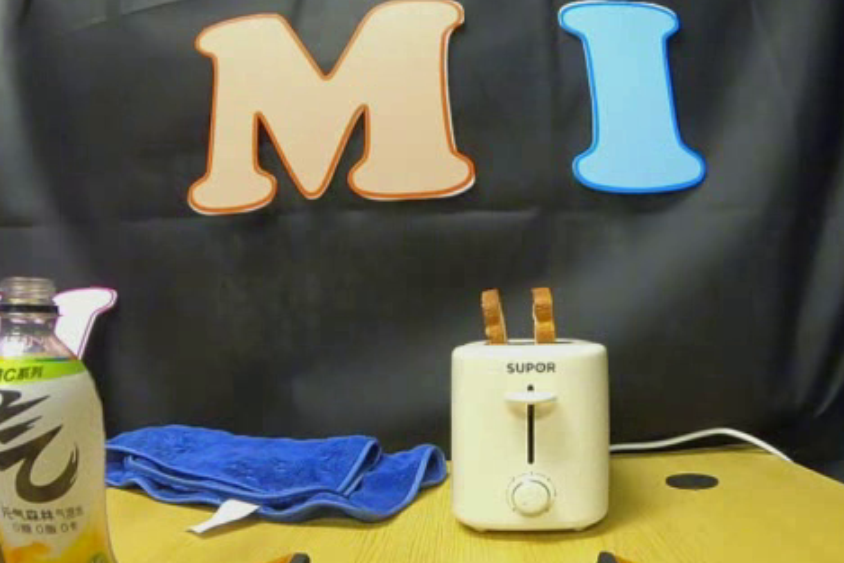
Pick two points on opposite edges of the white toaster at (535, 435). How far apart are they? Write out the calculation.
Actual size ≈ 13.2 cm
Endpoints: (450, 435), (609, 435)
Size in pixels = 609 − 450 = 159 px
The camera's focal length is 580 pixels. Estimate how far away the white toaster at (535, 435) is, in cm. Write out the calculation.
Distance from the camera = focal length × actual size ÷ size in pixels = 580 × 13.2 ÷ 159 = 48.2 cm
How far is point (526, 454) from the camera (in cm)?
45.8
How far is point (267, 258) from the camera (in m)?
0.75
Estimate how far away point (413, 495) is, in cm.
56.9
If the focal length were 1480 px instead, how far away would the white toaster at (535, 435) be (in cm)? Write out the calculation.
Distance from the camera = focal length × actual size ÷ size in pixels = 1480 × 13.2 ÷ 159 = 122.9 cm
